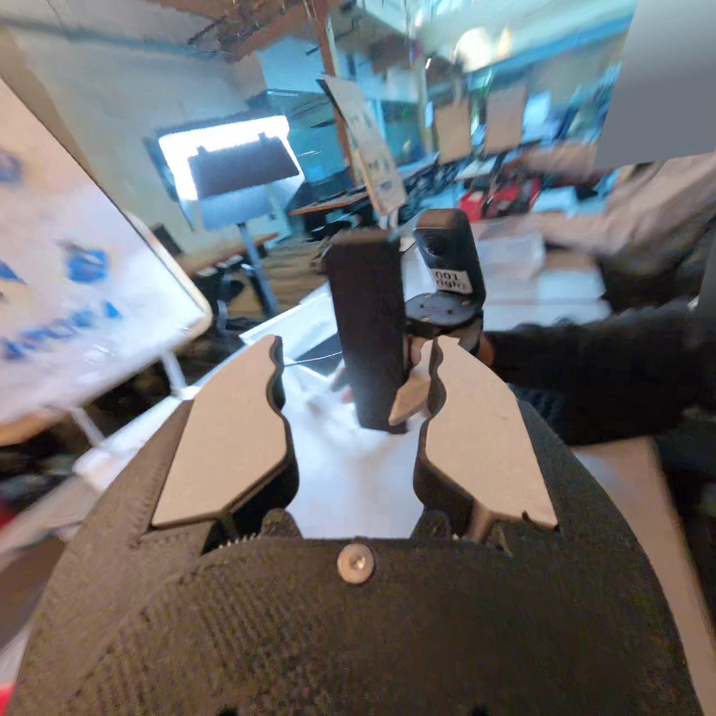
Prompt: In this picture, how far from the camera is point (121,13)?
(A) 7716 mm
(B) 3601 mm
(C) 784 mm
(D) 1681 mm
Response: B

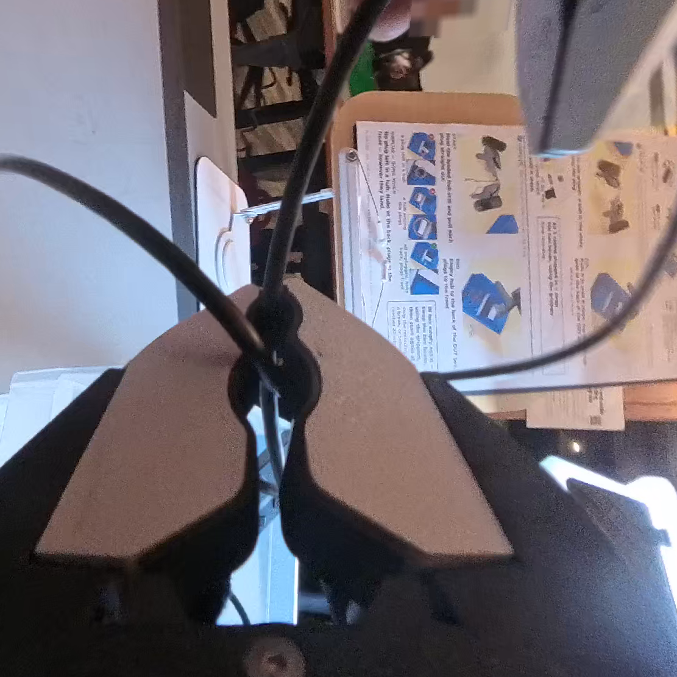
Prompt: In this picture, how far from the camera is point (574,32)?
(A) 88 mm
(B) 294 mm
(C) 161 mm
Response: A

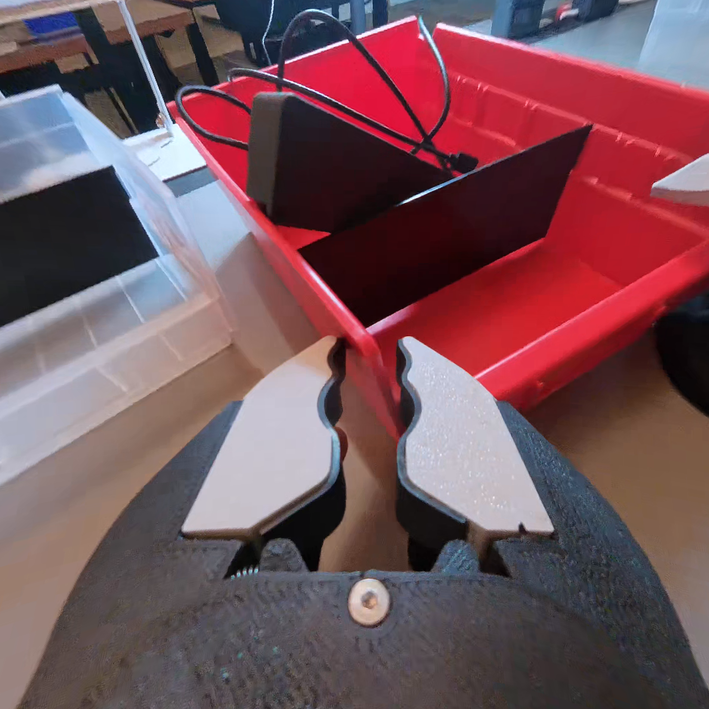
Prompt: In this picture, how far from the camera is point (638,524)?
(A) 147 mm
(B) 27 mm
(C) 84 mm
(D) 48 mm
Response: A

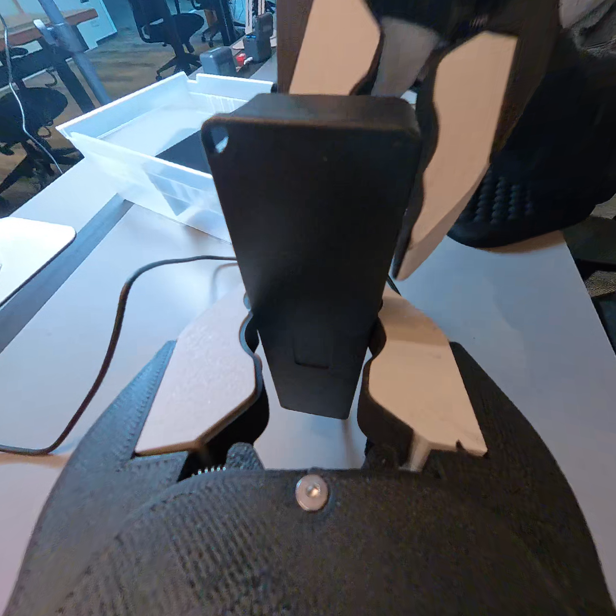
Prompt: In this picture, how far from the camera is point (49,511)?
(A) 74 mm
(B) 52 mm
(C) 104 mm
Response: B

